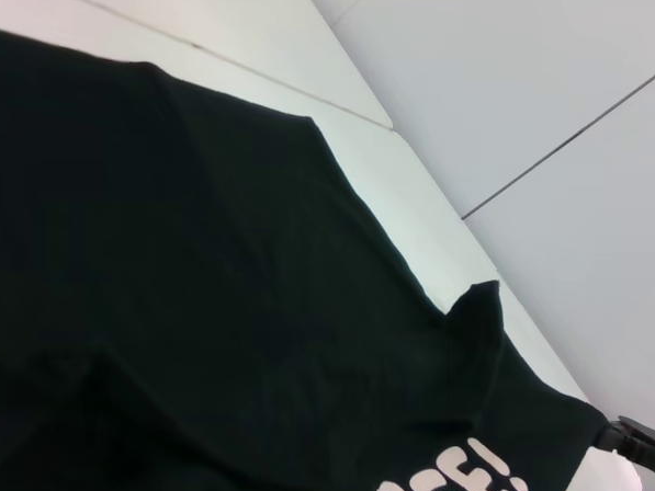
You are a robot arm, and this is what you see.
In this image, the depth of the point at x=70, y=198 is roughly 34.3 centimeters.
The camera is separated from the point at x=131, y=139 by 41.6 centimeters.
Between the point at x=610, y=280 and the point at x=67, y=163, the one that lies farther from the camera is the point at x=610, y=280.
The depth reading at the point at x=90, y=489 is 25.3 centimeters.
